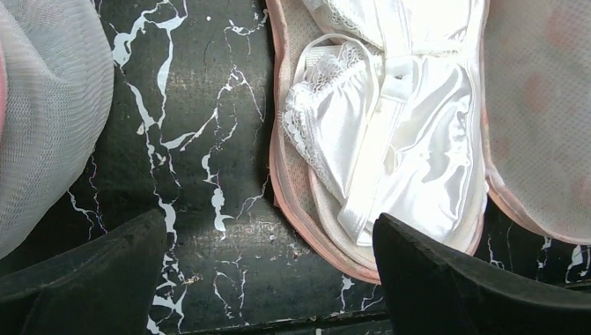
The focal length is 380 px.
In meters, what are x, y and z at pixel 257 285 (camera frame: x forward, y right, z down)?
(0.265, -0.027, 0.083)

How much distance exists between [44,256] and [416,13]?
27.6 centimetres

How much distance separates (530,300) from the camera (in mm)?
67

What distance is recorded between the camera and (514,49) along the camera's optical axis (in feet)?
1.007

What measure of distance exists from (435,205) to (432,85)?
8.2 centimetres

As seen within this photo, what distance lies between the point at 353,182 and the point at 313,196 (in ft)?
0.087

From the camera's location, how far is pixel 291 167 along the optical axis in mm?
239

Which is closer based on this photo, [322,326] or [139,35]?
[139,35]

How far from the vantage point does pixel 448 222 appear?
265 millimetres

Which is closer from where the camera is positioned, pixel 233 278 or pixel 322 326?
pixel 233 278

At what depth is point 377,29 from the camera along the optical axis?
240 mm

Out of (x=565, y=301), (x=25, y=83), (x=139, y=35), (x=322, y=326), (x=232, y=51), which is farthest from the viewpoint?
(x=322, y=326)

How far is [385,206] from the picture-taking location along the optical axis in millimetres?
250

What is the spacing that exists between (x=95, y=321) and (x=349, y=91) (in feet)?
0.620

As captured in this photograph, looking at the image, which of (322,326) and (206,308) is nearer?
(206,308)

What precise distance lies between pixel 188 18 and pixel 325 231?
0.160m

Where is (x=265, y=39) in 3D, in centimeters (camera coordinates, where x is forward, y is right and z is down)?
(25.7, -2.0, -8.6)

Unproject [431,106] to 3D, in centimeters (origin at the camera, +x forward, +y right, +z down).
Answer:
(26.8, 9.3, -4.2)

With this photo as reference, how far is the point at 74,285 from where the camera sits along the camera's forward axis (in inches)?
3.11

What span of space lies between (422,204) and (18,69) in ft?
0.770

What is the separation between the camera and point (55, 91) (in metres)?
0.142

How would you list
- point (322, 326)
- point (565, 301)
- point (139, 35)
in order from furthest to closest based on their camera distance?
point (322, 326)
point (139, 35)
point (565, 301)

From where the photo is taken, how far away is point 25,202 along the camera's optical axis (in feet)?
0.477
